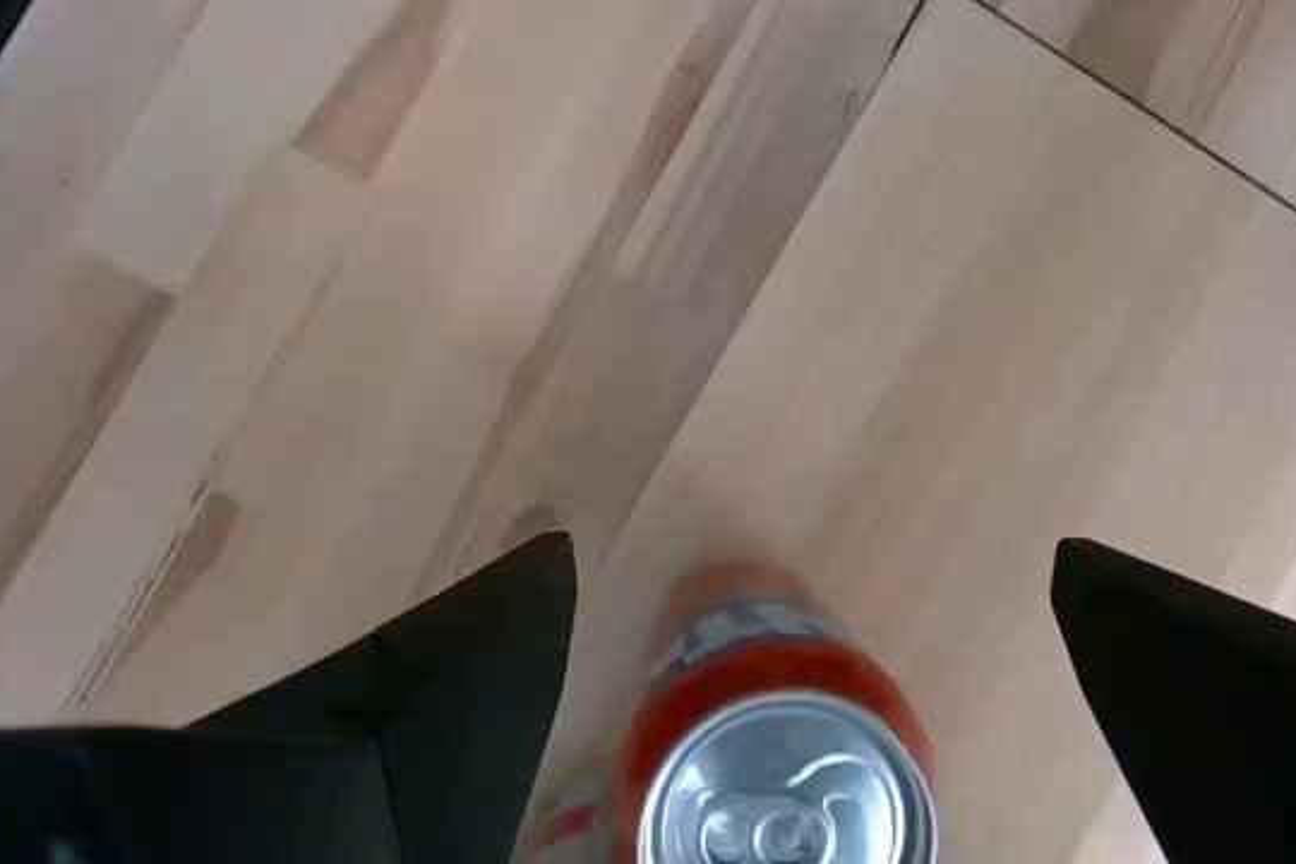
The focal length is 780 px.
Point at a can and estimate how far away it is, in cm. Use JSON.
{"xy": [776, 759], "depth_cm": 13.8}
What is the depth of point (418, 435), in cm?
29.3
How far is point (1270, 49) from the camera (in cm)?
33.0
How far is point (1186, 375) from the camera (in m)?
0.278
